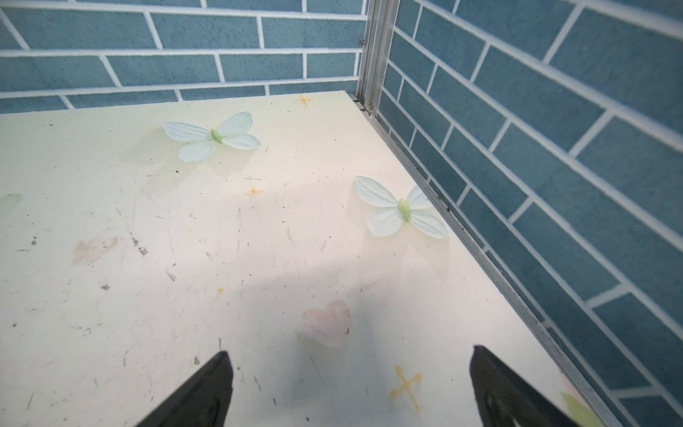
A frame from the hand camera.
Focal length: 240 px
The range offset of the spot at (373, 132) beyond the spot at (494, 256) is 78 millimetres.
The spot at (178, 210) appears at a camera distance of 233 millimetres.
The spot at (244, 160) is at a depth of 289 millimetres.
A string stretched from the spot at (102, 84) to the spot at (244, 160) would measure 224 millimetres.
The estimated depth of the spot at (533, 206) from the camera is 240 millimetres.
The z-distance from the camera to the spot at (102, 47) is 289 millimetres.
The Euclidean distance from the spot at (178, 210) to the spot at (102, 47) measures 235 millimetres.
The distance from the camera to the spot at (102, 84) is 316 millimetres.
